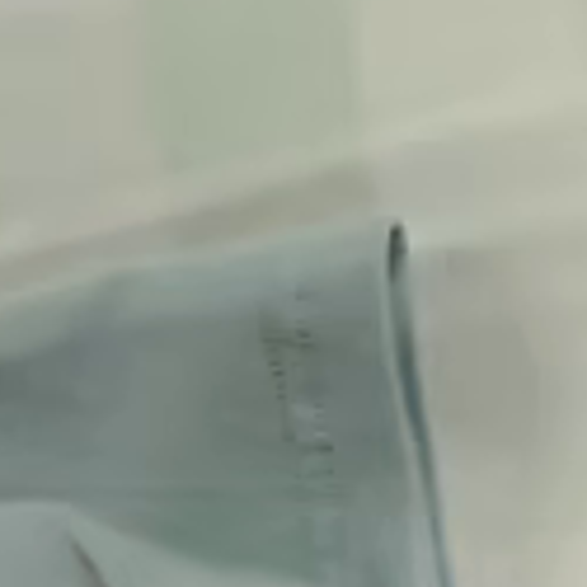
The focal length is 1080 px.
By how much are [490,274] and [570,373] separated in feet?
0.07

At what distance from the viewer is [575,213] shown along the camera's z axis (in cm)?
19.3

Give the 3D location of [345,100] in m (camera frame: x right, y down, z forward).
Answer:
(0.009, -0.034, 0.203)

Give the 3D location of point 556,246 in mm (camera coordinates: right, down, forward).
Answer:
(44, -8, 193)

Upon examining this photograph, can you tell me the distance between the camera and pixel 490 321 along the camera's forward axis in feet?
0.64

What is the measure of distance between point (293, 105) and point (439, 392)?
59 mm

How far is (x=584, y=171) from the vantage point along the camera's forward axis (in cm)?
19.3

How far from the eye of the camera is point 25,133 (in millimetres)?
223

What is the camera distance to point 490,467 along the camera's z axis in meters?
0.20

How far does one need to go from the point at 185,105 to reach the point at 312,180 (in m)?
0.03

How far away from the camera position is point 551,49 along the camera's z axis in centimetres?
19.6

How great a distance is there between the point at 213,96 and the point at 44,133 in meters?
0.04

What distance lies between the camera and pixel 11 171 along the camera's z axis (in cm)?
22.3

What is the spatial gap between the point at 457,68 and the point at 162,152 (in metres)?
0.06

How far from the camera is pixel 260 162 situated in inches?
8.26

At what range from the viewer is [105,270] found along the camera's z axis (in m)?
0.21

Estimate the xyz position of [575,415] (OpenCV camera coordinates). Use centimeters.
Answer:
(4.8, 2.1, 19.0)
